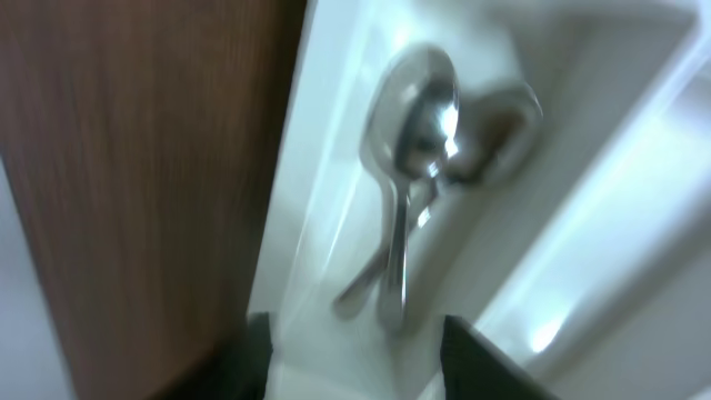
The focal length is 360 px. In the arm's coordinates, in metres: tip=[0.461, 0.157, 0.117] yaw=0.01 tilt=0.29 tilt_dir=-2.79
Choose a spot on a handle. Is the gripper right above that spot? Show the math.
Handle: at (391, 305)
Spot straight below the gripper: (410, 164)
Gap right in the image: about -0.005 m
Gap up in the image: about -0.110 m
Image right, in the arm's axes = (cos(yaw), sin(yaw)) = (cos(0.01), sin(0.01)) = (1.000, 0.010)
Image up, in the arm's axes = (-sin(yaw), cos(yaw)) = (-0.010, 1.000)
Move = gap right * image right + gap up * image up = -0.005 * (1.000, 0.010) + (-0.110) * (-0.010, 1.000) = (-0.004, -0.110) m
New position = tip + move = (0.461, 0.157) + (-0.004, -0.110) = (0.457, 0.047) m
Length of the move = sqrt((-0.004)^2 + (-0.110)^2) = 0.110 m
Lined up (within 0.02 m)? 0.110 >= 0.02, so no
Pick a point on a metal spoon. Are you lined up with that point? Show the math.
Metal spoon: at (502, 116)
Spot straight below the gripper: (410, 164)
Gap right in the image: about 0.039 m
Gap up in the image: about 0.028 m
Image right, in the arm's axes = (cos(yaw), sin(yaw)) = (cos(0.01), sin(0.01)) = (1.000, 0.010)
Image up, in the arm's axes = (-sin(yaw), cos(yaw)) = (-0.010, 1.000)
Move = gap right * image right + gap up * image up = 0.039 * (1.000, 0.010) + 0.028 * (-0.010, 1.000) = (0.039, 0.028) m
New position = tip + move = (0.461, 0.157) + (0.039, 0.028) = (0.500, 0.185) m
Length of the move = sqrt(0.039^2 + 0.028^2) = 0.048 m
Lined up (within 0.02 m)? 0.048 >= 0.02, so no
